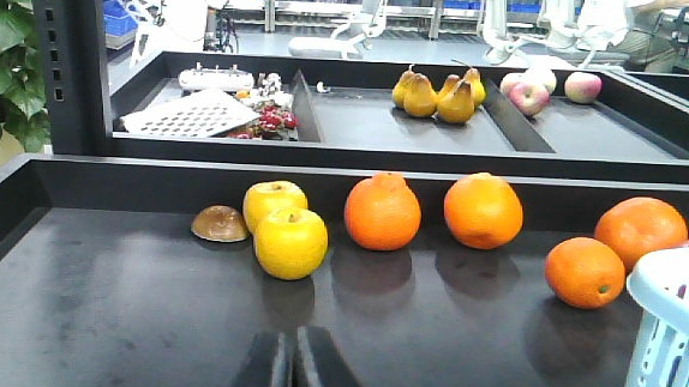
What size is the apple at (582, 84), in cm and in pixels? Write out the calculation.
Physical span ≈ 7.4 cm
Edge pixels: (580, 103), (584, 72)
Span in pixels = √((584 - 580)² + (103 - 72)²) = 31 px
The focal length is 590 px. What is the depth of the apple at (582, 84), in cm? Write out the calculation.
Depth = focal length · physical span / span in pixels = 590 · 7.4 / 31 = 140.8 cm
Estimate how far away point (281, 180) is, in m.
0.801
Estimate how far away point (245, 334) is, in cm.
58.0
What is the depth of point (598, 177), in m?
0.898
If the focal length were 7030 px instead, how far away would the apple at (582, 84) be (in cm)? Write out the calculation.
Depth = focal length · physical span / span in pixels = 7030 · 7.4 / 31 = 1678.1 cm
